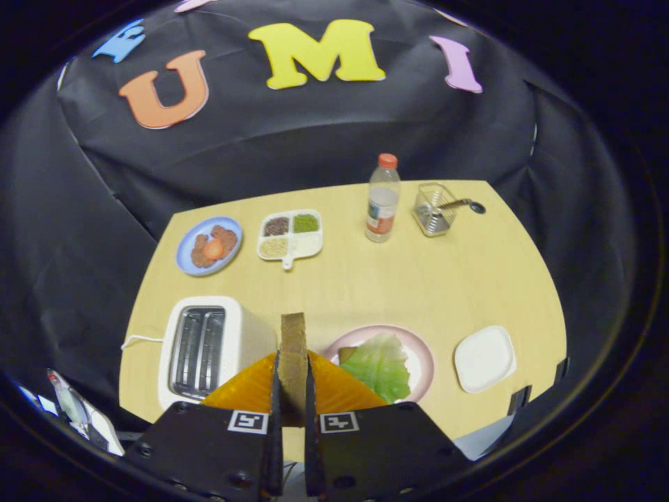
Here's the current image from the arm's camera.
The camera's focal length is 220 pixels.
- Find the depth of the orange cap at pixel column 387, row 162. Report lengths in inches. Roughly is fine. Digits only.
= 14
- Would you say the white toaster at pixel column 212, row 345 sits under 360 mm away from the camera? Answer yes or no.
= Yes
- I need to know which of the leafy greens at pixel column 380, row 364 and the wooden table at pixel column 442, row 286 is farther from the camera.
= wooden table
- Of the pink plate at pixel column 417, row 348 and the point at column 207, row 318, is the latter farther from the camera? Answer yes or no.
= No
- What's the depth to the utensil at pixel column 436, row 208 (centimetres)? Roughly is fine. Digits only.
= 45
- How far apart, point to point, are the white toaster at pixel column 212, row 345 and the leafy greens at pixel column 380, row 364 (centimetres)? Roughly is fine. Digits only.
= 26
